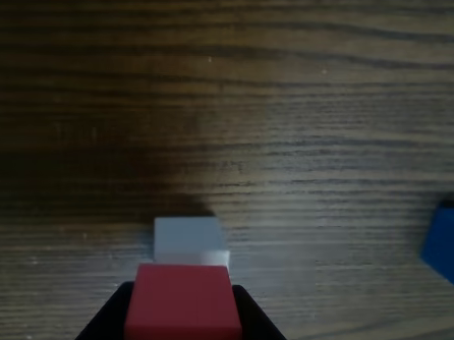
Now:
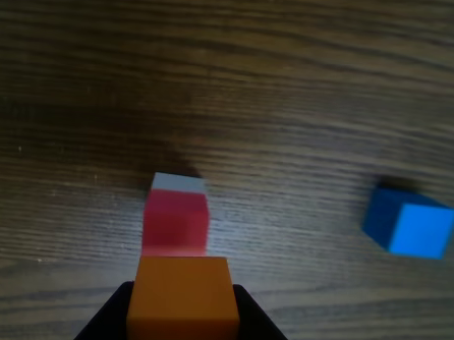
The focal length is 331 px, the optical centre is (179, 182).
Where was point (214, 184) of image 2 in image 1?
[237, 227]
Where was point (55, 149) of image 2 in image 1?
[26, 208]
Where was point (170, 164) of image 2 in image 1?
[179, 209]
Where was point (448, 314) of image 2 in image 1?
out of view
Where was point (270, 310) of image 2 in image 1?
out of view
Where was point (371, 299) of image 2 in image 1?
[429, 330]
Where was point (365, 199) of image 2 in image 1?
[425, 222]
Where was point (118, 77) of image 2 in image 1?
[98, 108]
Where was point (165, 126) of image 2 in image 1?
[168, 164]
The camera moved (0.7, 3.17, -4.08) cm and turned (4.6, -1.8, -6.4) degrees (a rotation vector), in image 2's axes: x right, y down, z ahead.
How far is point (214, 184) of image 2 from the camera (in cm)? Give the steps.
Same point in image 1: (237, 227)
Lens distortion: small
Without the rotation = (237, 227) rotated by (-4.6, 1.8, 6.4) degrees = (242, 262)
Parallax in y = 262 − 184 = 78 px
Pixels from centre = 262 − 182 = 80 px
Depth = (focal length × move down − pixels from centre × move ahead) / parallax = (331 × 3.17 − 80 × (-4.08)) / 78 = (1049.27 − (-326.4)) / 78 = 1375.67 / 78 = 17.6 cm
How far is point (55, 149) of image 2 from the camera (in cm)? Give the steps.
Same point in image 1: (26, 208)
Lens distortion: small
Without the rotation = (26, 208) rotated by (-4.6, 1.8, 6.4) degrees = (34, 218)
Parallax in y = 218 − 149 = 69 px
Pixels from centre = 218 − 182 = 36 px
Depth = (focal length × move down − pixels from centre × move ahead) / parallax = (331 × 3.17 − 36 × (-4.08)) / 69 = (1049.27 − (-146.88)) / 69 = 1196.15 / 69 = 17.3 cm
